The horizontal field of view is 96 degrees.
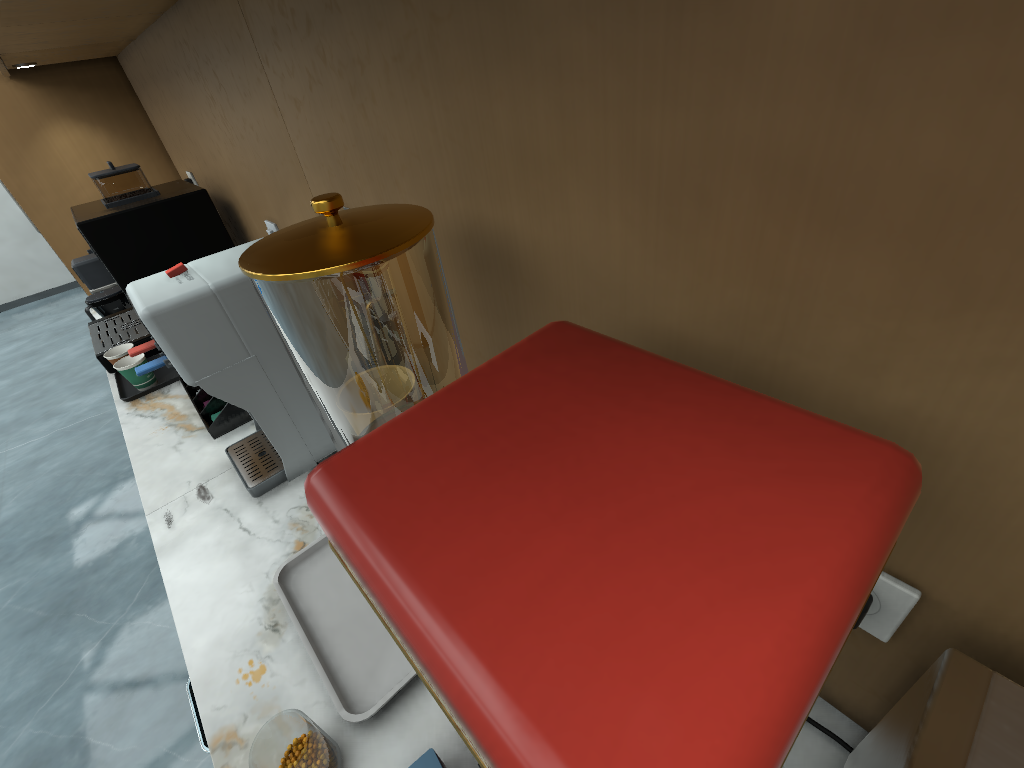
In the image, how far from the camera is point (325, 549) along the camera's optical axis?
81.9 centimetres

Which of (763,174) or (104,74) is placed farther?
(104,74)

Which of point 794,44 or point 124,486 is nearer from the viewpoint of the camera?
point 794,44

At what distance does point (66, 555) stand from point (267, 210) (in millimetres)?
1930

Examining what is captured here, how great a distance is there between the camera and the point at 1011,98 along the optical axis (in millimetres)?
225

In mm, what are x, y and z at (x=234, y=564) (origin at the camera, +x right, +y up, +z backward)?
(-499, -324, -827)

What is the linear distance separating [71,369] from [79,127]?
2.56 metres

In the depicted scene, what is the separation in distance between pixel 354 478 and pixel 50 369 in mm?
4813

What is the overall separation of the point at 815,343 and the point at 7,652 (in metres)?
2.69

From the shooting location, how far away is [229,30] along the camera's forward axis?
0.88 meters

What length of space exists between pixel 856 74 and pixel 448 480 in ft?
1.08

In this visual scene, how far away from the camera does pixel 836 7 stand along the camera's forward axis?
25.4 centimetres

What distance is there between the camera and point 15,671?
5.351 feet

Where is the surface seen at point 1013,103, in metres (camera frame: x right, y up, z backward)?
(0.245, 0.137, -0.225)

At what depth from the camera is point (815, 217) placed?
0.31 m

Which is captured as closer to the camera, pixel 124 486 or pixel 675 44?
pixel 675 44

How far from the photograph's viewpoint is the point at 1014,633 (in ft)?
1.14

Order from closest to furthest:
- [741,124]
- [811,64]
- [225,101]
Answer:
[811,64]
[741,124]
[225,101]

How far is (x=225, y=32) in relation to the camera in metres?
0.90

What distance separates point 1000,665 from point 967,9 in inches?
18.30

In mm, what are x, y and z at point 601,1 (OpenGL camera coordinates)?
(67, 287, -345)

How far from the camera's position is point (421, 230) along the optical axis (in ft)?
1.51

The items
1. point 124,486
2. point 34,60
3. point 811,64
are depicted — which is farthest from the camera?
point 124,486
